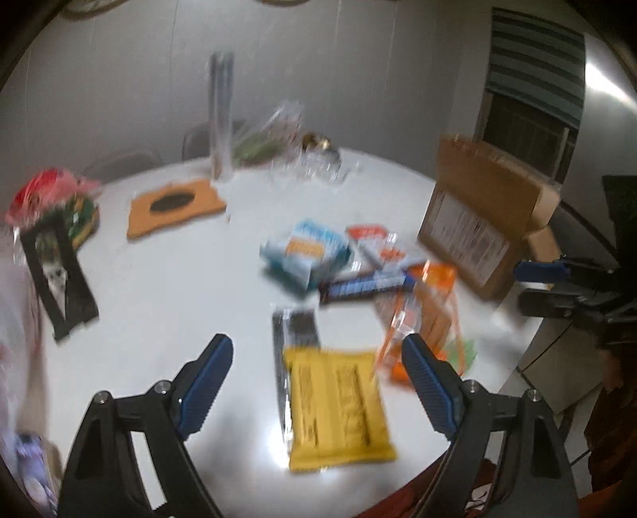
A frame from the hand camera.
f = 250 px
quick check: the white round table at (159, 279) or the surface at (247, 90) closer to cam?
A: the surface at (247, 90)
B: the white round table at (159, 279)
Answer:
B
how far away is the yellow packet at (339, 406) from the camera in this shot
A: 151 mm
B: 85 mm
C: 47 mm
D: 269 mm
Answer:
A
How far is the red-white packet at (374, 243) away from the orange mat at (174, 207)?
A: 334 mm
B: 166 mm
Answer:
A
In terms of distance from the camera, does the black packet at (296, 330) exceed the orange mat at (174, 207)?
A: Yes
B: No
Answer:
B
